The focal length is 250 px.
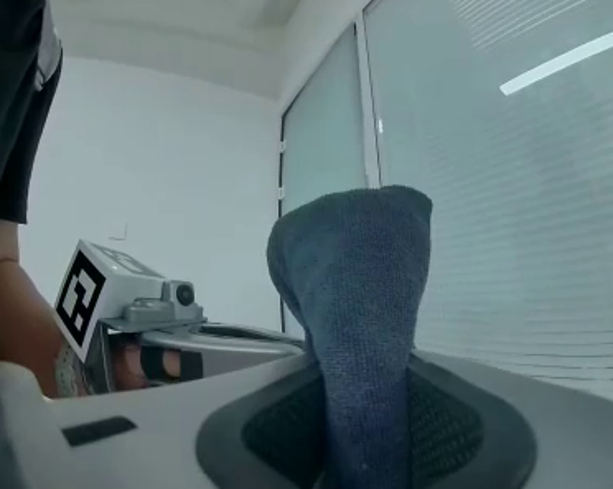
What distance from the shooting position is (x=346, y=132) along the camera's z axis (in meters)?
0.92

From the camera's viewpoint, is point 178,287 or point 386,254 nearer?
point 386,254

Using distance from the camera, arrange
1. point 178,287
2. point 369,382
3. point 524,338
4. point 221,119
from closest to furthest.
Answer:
point 369,382 < point 178,287 < point 524,338 < point 221,119

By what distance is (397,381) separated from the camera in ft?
0.27

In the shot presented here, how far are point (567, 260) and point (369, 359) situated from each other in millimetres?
473

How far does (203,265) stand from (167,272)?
0.20 meters

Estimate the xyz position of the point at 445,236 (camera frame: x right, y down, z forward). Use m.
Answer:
(0.332, -0.016, 0.537)

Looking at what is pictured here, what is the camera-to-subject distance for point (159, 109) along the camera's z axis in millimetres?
1402

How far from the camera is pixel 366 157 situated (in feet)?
2.60

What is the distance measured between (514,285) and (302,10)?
2.36 meters

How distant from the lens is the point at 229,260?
4.818 ft

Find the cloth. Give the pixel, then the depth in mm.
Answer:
(363,331), 82 mm

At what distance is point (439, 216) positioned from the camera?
555 mm

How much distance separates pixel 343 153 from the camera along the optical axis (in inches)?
37.03

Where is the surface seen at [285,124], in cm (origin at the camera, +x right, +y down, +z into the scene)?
(-16.7, -82.3, 163.7)

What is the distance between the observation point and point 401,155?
67.4 centimetres

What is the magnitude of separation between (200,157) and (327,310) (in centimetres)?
163.1

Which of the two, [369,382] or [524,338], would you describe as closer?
[369,382]
